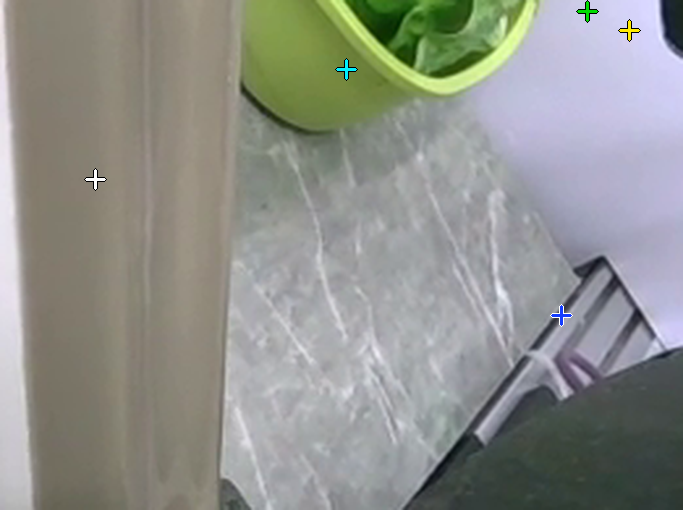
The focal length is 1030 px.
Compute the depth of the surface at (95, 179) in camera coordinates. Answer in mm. 66 mm.
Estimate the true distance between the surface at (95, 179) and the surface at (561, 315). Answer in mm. 643 mm.
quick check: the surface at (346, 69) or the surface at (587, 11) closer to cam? The surface at (346, 69).
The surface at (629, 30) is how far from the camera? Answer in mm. 713 mm.
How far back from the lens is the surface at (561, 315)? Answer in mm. 688 mm.
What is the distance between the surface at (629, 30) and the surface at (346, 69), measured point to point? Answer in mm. 292 mm.
